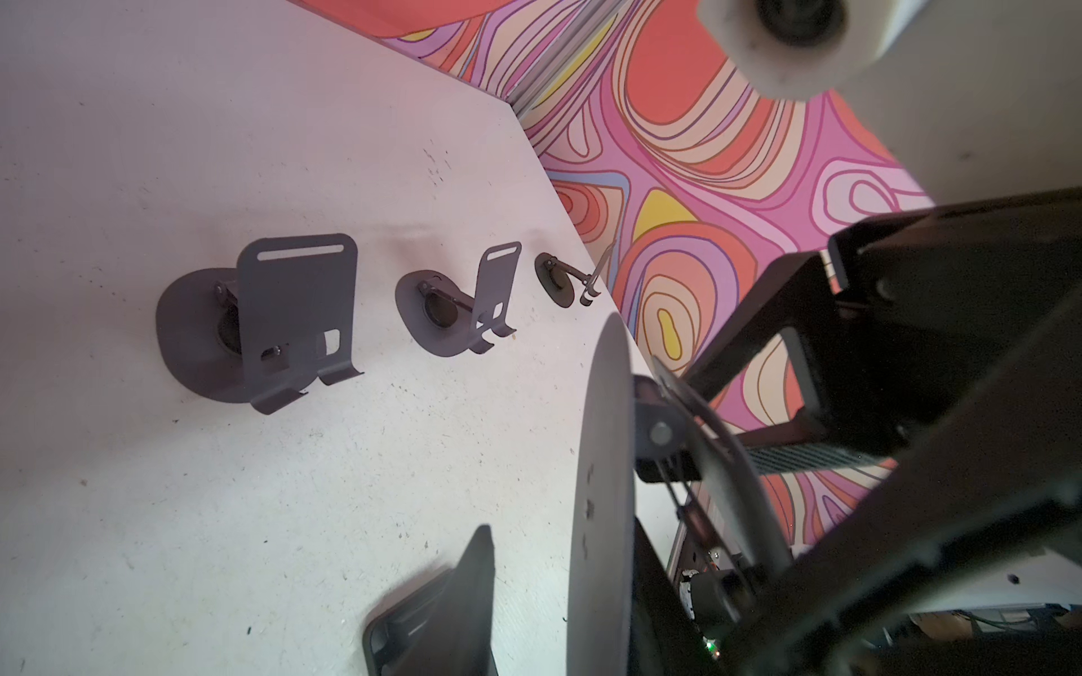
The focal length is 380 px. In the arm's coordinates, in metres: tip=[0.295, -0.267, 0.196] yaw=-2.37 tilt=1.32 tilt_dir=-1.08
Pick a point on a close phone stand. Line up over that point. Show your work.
Close phone stand: pixel (253, 322)
Going straight down, the gripper lands at: (543, 545)
Gap right in the picture: about -0.074 m
Gap up in the picture: about 0.096 m
Picture right, in the arm's axes = (cos(yaw), sin(yaw)) = (cos(-2.37), sin(-2.37)) = (-0.717, -0.697)
Picture up, in the arm's axes = (-sin(yaw), cos(yaw)) = (0.697, -0.717)
Move = gap right * picture right + gap up * picture up = -0.074 * (-0.717, -0.697) + 0.096 * (0.697, -0.717) = (0.120, -0.017) m
Target = tip + move = (0.295, -0.267) + (0.120, -0.017) = (0.415, -0.284) m
Length of the move = sqrt(0.120^2 + (-0.017)^2) = 0.121 m
Already lined up (within 0.02 m)? 0.121 >= 0.02, so no
